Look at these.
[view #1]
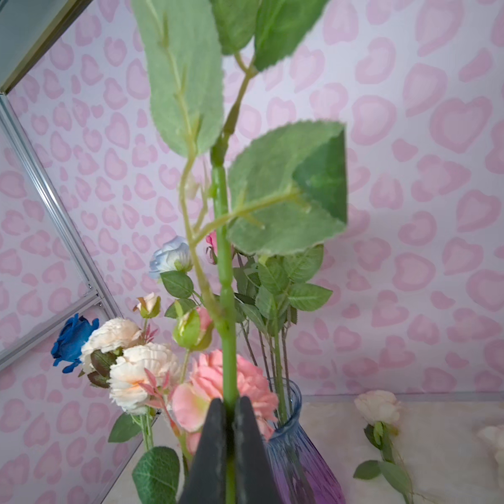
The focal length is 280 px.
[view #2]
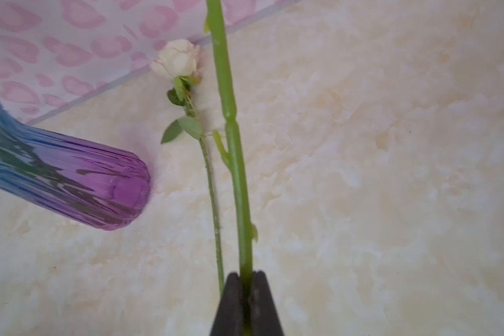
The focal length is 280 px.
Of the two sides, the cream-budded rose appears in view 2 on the left.
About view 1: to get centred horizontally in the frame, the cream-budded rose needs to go left.
